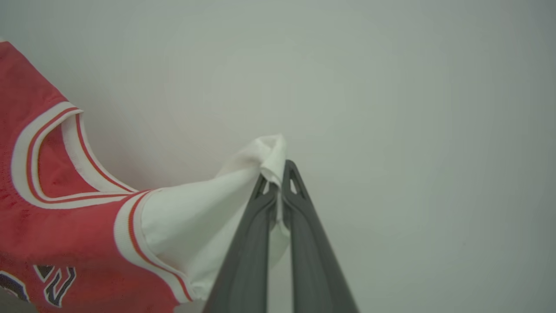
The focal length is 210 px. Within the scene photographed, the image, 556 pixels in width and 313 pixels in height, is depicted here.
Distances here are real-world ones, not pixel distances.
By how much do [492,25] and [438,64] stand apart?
0.062 m

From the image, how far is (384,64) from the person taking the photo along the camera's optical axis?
0.779 ft

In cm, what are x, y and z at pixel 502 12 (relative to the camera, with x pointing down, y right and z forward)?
(-14.8, 23.5, 20.4)

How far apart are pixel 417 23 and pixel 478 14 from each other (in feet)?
0.203

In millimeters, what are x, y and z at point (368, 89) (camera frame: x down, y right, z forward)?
(-75, 105, 246)

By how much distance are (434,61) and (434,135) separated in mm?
84

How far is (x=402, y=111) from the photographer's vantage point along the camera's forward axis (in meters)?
0.247

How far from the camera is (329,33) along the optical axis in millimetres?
235

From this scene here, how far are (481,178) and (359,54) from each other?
0.712 ft

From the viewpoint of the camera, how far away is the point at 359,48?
0.236 m

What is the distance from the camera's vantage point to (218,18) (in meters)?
0.238

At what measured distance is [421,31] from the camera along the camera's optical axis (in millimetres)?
224

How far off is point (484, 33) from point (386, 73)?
0.107 metres

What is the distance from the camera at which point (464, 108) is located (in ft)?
0.777

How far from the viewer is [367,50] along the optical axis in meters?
0.236

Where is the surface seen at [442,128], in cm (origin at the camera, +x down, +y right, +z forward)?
(-3.1, 19.5, 24.5)

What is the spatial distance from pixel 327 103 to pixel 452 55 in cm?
14.4

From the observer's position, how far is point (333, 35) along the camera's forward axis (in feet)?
0.770
